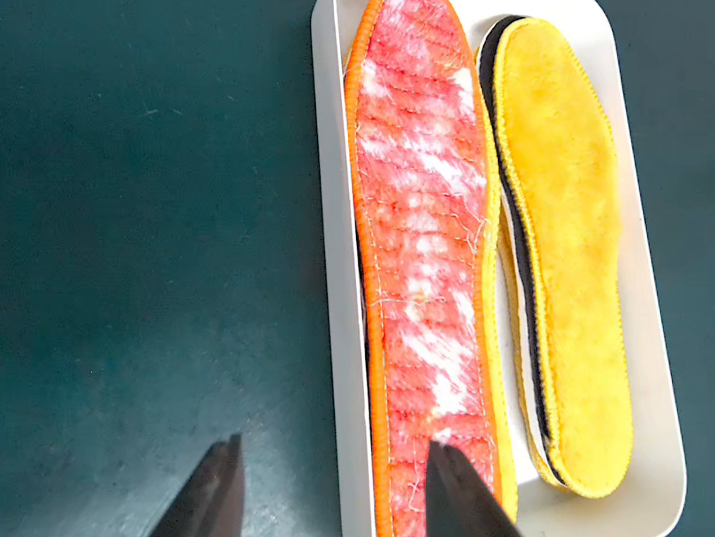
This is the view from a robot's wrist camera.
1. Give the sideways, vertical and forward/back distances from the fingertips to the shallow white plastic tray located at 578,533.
Right: 0.114 meters, down: 0.144 meters, forward: 0.073 meters.
